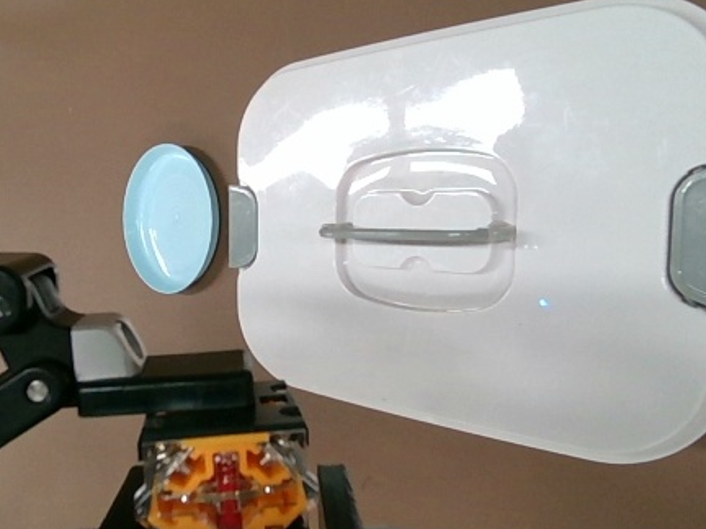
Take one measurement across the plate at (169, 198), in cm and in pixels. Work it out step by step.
Actual size ≈ 18.2 cm
Opposite edges: (170, 144), (170, 293)
Apparent size = 293 - 144 = 149 px
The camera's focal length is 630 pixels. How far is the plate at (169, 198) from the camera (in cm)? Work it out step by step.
Distance = focal length * actual size / apparent size = 630 * 18.2 / 149 = 77.0 cm
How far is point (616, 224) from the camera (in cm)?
31.0
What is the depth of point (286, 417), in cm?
13.2
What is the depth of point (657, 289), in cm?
29.9
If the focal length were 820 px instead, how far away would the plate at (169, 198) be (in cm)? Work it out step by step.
Distance = focal length * actual size / apparent size = 820 * 18.2 / 149 = 100.2 cm
